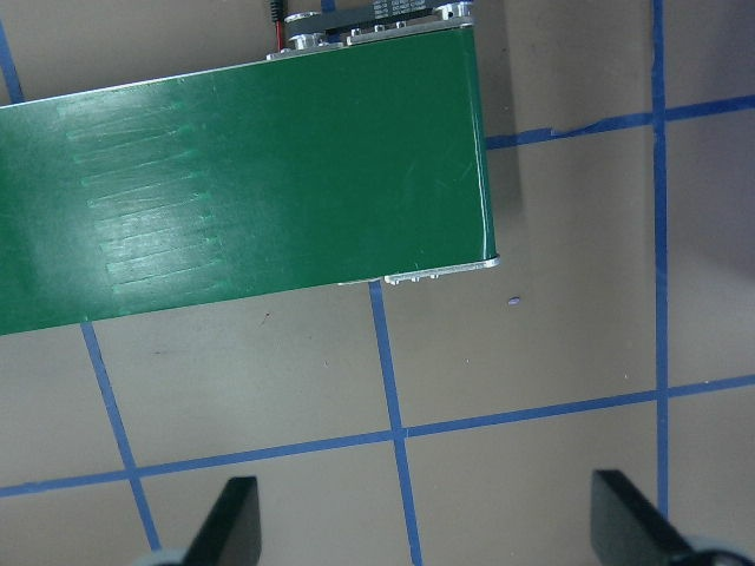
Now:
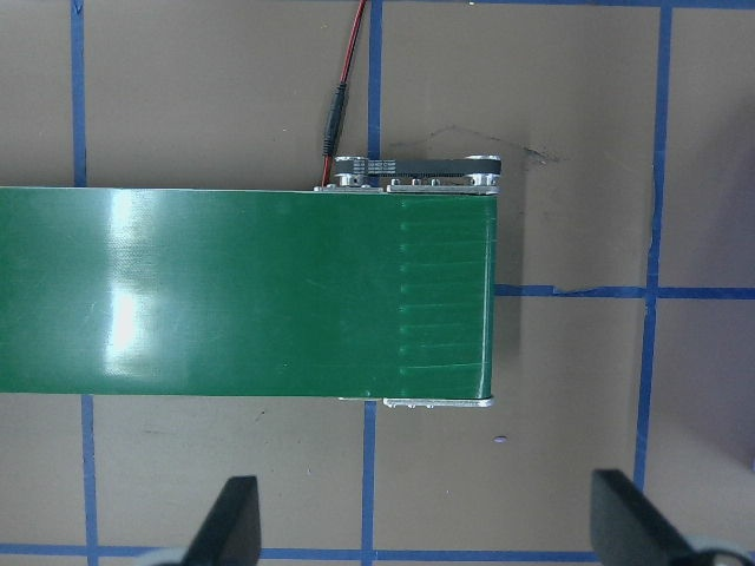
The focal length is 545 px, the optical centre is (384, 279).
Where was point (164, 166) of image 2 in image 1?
[102, 68]
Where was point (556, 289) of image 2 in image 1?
[554, 131]
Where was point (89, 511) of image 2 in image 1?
[118, 437]
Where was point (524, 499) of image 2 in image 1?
[547, 355]
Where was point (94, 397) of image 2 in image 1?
[94, 326]
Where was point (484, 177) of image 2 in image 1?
[455, 7]
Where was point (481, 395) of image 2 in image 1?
[487, 255]
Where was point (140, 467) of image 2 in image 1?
[158, 388]
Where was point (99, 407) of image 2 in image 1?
[102, 335]
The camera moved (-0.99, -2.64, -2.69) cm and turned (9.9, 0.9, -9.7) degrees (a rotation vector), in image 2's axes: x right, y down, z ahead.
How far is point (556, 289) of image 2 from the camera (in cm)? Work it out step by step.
Same point in image 1: (554, 131)
Lens distortion: small
Corrected for the turn = (554, 131) rotated by (-9.9, -0.9, 9.7) degrees = (554, 257)
Shift in y = 257 − 289 = -32 px
Pixels from centre = 257 − 279 = -22 px
Depth = (focal length × move down − pixels from centre × move ahead) / shift = (545 × (-2.64) − (-22) × (-2.69)) / (-32) = (-1438.8 − 59.18) / (-32) = -1497.98 / (-32) = 46.8 cm
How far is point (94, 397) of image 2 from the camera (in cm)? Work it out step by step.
Same point in image 1: (94, 326)
Lens distortion: small
Corrected for the turn = (94, 326) rotated by (-9.9, -0.9, 9.7) degrees = (64, 371)
Shift in x = 64 − 94 = -30 px
Pixels from centre = 64 − 384 = -320 px
Depth = (focal length × move right − pixels from centre × move ahead) / shift = (545 × (-0.99) − (-320) × (-2.69)) / (-30) = (-539.55 − 860.8) / (-30) = -1400.35 / (-30) = 46.7 cm
